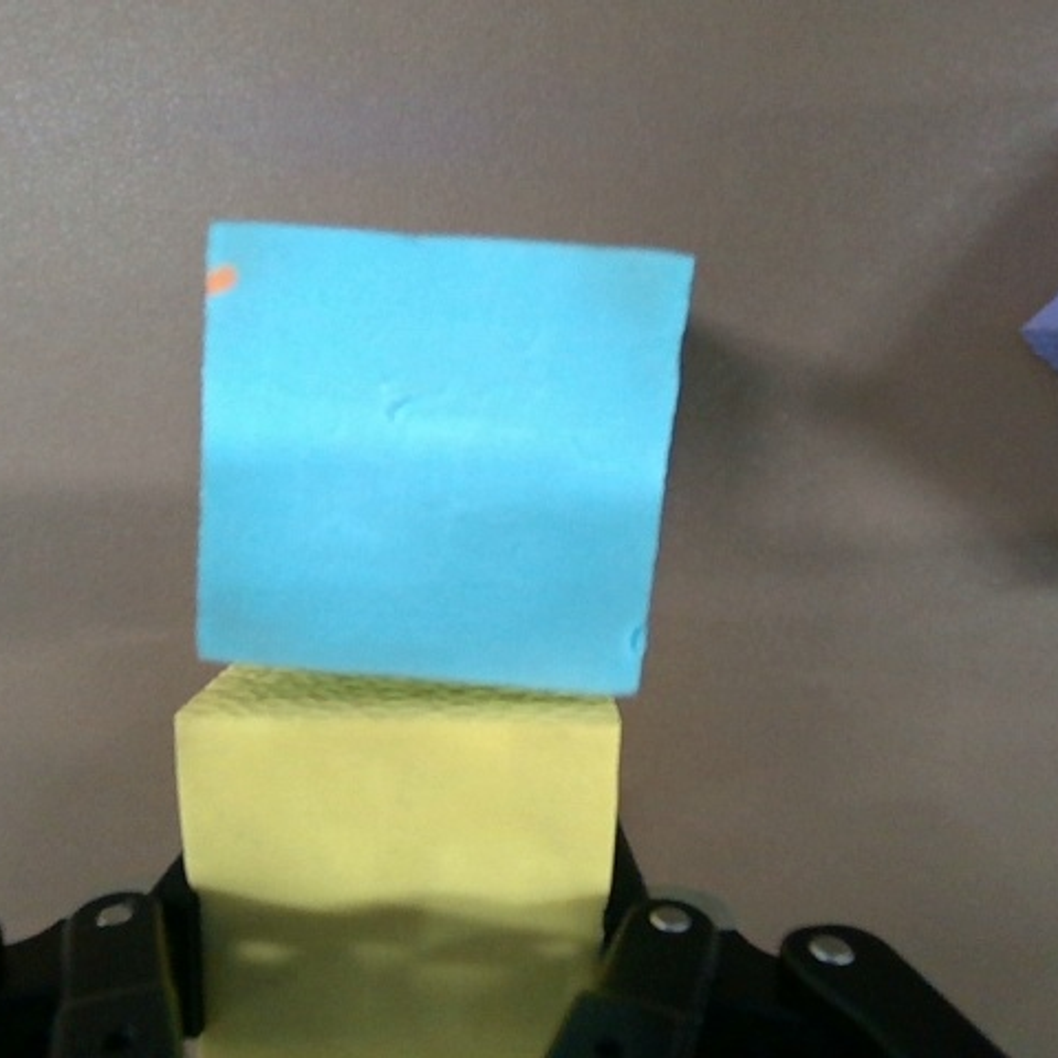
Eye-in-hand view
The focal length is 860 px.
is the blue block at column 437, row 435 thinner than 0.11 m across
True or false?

true

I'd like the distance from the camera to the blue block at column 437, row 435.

0.108 m

